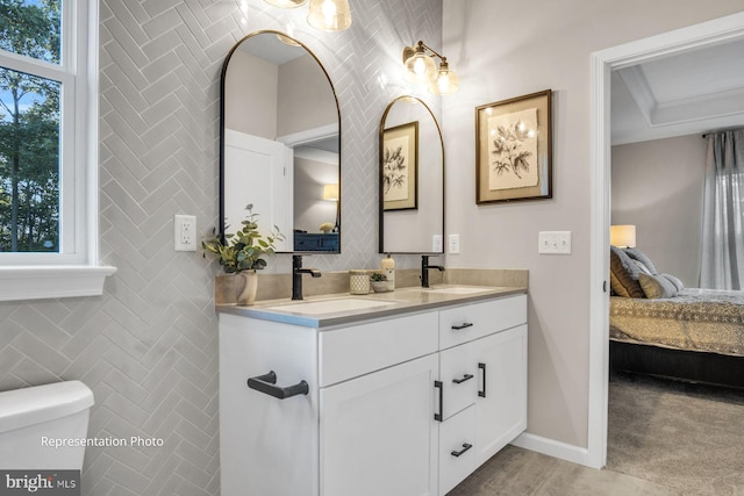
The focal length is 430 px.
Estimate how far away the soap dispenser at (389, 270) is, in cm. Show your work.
Opposite edges: (388, 253), (388, 290)
Actual span ≈ 18.3 cm
Apparent span = 290 - 253 = 37 px
Distance from the camera = focal length · actual span / apparent span = 430 · 18.3 / 37 = 212.7 cm
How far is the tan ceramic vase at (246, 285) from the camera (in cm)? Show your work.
Opposite edges: (247, 270), (246, 305)
Actual span ≈ 12.6 cm
Apparent span = √((247 - 246)² + (305 - 270)²) = 35 px
Distance from the camera = focal length · actual span / apparent span = 430 · 12.6 / 35 = 154.8 cm
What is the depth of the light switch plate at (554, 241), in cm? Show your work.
Opposite edges: (538, 242), (571, 242)
Actual span ≈ 17.1 cm
Apparent span = 571 - 538 = 33 px
Distance from the camera = focal length · actual span / apparent span = 430 · 17.1 / 33 = 222.8 cm
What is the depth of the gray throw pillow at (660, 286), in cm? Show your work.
Opposite edges: (640, 286), (677, 289)
Actual span ≈ 31.8 cm
Apparent span = √((677 - 640)² + (289 - 286)²) = 37 px
Distance from the camera = focal length · actual span / apparent span = 430 · 31.8 / 37 = 369.6 cm
